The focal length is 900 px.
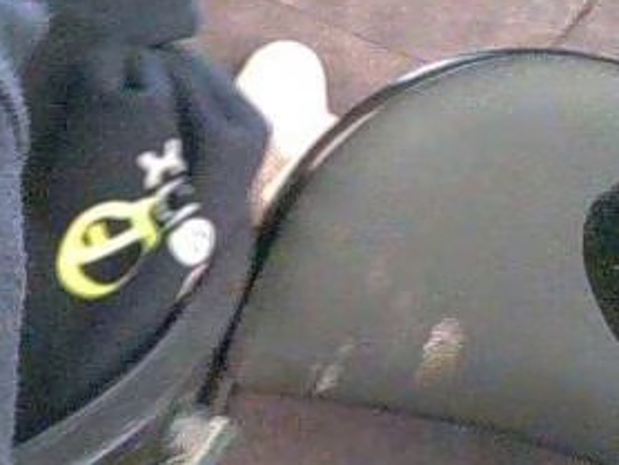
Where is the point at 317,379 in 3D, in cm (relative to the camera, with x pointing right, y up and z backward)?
(0.2, -6.9, -42.4)

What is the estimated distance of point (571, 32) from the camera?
39.17 inches

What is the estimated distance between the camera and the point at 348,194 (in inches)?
15.89

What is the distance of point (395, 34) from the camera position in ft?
3.128

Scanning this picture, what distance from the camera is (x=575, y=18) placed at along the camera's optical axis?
39.12 inches

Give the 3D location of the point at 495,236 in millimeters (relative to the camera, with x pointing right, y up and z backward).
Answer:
(80, -2, -418)

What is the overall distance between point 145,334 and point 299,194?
22.2 cm

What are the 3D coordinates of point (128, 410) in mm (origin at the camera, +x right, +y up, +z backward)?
(-36, -35, -174)

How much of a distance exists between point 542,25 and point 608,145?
0.594 meters

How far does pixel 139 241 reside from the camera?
19.3 cm

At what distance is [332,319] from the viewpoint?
0.410 metres

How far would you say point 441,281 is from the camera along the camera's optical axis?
16.33 inches

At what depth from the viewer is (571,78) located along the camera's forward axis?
0.423 metres

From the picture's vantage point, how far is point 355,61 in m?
0.945
